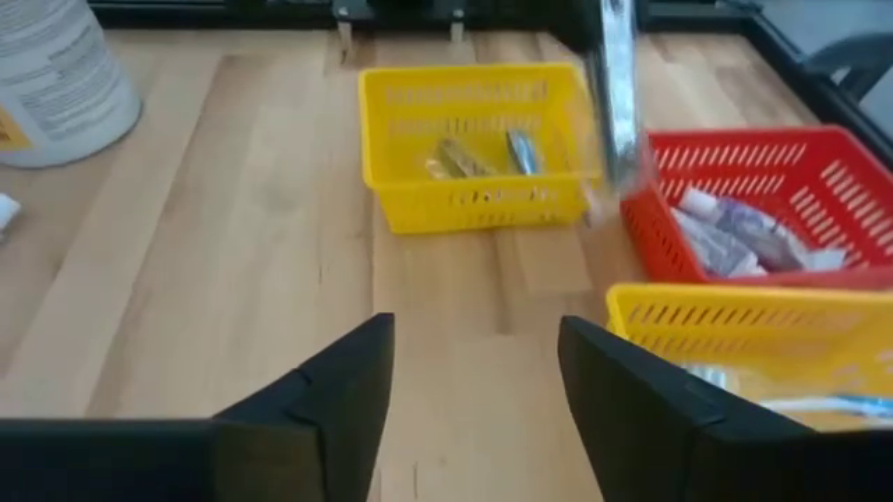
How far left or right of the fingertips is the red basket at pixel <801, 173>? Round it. Something like 24cm right.
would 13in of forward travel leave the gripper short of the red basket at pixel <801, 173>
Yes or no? no
